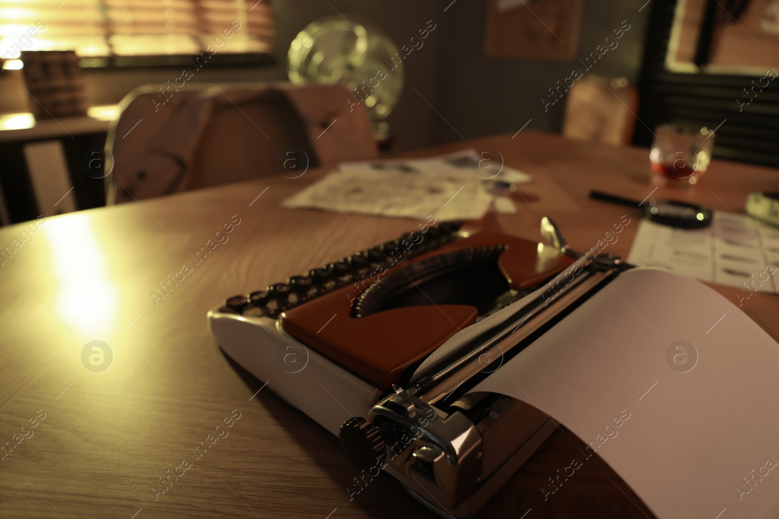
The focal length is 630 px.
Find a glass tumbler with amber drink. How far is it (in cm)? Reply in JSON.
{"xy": [680, 155], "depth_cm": 99.6}
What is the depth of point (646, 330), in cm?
48.7
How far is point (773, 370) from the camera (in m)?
0.50
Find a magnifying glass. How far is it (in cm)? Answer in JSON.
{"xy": [664, 211], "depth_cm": 85.4}
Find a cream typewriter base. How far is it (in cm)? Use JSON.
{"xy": [292, 369], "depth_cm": 50.5}
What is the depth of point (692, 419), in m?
0.45
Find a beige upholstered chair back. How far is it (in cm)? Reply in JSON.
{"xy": [228, 134], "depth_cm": 120.8}
